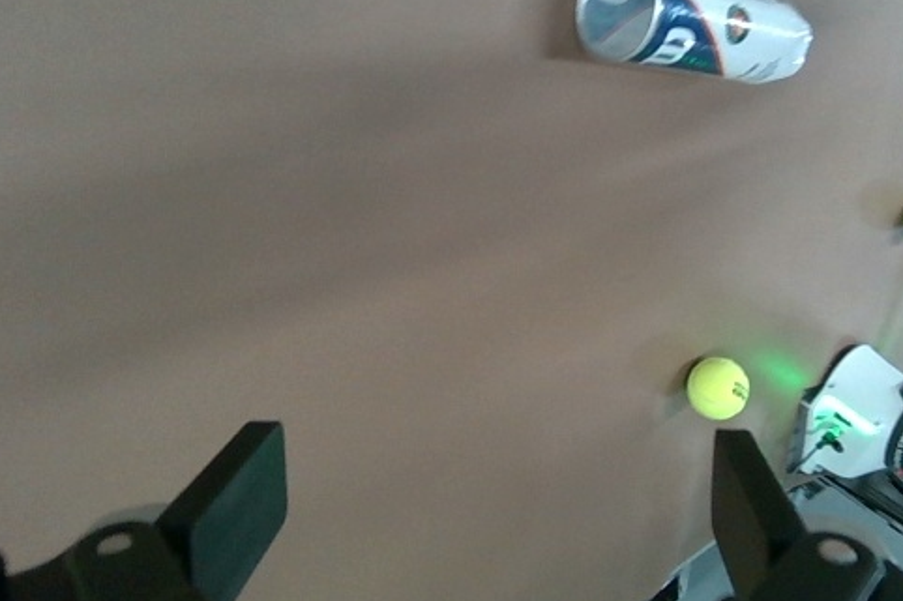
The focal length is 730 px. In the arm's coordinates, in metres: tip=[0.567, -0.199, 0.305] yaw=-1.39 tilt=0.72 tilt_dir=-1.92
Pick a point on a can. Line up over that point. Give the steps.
Can: at (690, 23)
Going straight down, the gripper lands at: (177, 128)
Offset right in the picture ~ 0.325 m
Offset up in the picture ~ 0.022 m
Picture right, in the arm's axes = (cos(yaw), sin(yaw)) = (cos(-1.39), sin(-1.39)) = (0.180, -0.984)
Picture up, in the arm's axes = (-sin(yaw), cos(yaw)) = (0.984, 0.180)
Move = offset right * picture right + offset up * picture up = 0.325 * (0.180, -0.984) + 0.022 * (0.984, 0.180) = (0.080, -0.316) m
Goal = tip + move = (0.567, -0.199) + (0.080, -0.316) = (0.647, -0.515) m
Distance to move = sqrt(0.080**2 + (-0.316)**2) = 0.326 m
Lined up before moving (within 0.02 m)? 0.326 >= 0.02, so no
